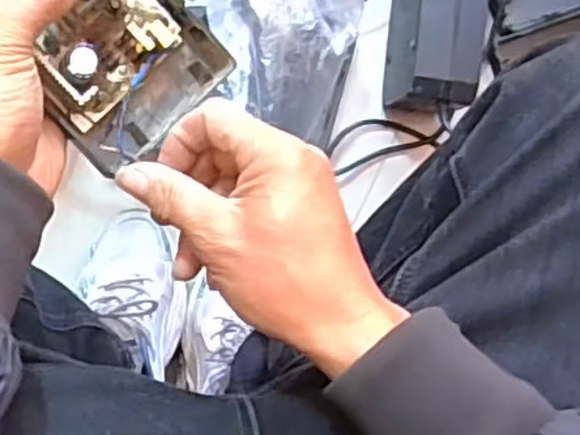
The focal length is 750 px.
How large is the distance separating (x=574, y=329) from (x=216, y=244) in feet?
0.64

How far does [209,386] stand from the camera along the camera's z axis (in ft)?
2.18

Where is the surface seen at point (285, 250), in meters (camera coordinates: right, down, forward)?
(-0.003, 0.014, 0.332)

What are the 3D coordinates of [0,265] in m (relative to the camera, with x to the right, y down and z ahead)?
(-0.129, 0.021, 0.324)

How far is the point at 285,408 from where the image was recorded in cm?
38.7

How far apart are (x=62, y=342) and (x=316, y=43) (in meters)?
0.34

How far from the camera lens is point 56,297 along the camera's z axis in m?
0.59

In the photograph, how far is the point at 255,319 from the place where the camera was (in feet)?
1.14

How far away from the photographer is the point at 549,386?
1.299ft

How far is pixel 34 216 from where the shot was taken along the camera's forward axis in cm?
34.3

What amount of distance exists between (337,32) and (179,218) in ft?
1.29

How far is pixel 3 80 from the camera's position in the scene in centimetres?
32.1

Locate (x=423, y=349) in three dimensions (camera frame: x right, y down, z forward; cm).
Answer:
(5.8, 5.8, 33.5)

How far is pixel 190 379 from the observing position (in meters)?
0.70

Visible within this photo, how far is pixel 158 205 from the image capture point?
0.36 metres

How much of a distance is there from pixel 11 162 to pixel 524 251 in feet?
0.86
